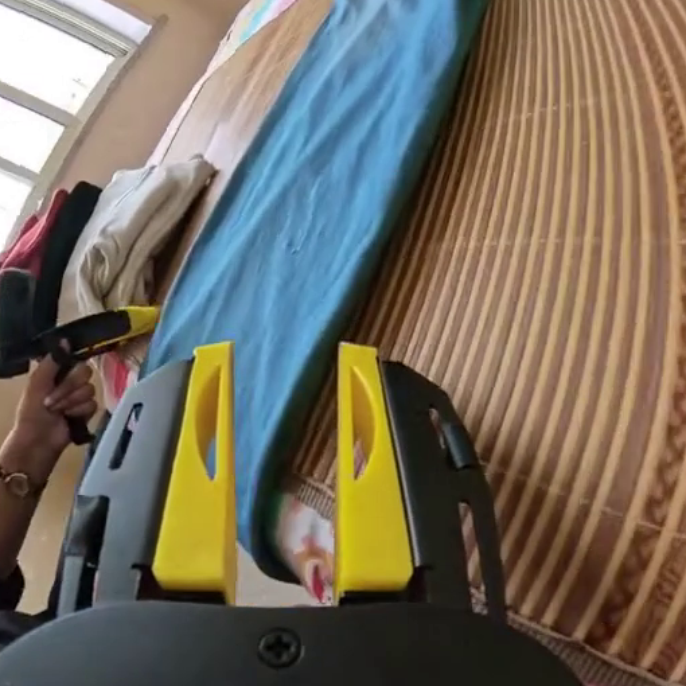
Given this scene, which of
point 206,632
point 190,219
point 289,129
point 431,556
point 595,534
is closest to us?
point 206,632

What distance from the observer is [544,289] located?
15.1 cm

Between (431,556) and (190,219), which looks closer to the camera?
(431,556)

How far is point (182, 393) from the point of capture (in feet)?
0.295

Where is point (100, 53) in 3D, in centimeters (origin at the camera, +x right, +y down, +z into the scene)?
(-110.8, -145.3, 127.7)

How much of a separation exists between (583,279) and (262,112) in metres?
0.488

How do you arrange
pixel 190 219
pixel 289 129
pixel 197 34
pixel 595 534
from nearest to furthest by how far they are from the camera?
1. pixel 595 534
2. pixel 289 129
3. pixel 190 219
4. pixel 197 34

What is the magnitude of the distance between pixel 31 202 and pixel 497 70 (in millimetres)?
1798

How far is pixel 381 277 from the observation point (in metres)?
0.220

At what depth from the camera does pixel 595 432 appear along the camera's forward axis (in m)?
0.119

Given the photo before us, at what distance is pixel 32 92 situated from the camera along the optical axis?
1133 millimetres

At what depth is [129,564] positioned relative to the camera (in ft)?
0.175

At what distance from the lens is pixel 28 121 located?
3.812 feet

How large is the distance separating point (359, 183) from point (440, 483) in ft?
0.715

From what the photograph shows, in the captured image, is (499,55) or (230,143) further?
(230,143)

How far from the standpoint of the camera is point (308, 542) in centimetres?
18.7

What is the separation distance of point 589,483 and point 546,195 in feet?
0.421

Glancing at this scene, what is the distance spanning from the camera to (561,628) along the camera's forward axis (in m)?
0.096

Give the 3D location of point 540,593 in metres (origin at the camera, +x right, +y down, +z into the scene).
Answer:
(0.072, 0.084, 0.106)

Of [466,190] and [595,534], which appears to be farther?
[466,190]

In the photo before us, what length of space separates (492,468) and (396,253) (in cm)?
13.1

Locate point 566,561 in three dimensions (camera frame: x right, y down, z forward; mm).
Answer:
(80, 72, 106)

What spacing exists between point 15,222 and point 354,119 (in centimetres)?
173.0
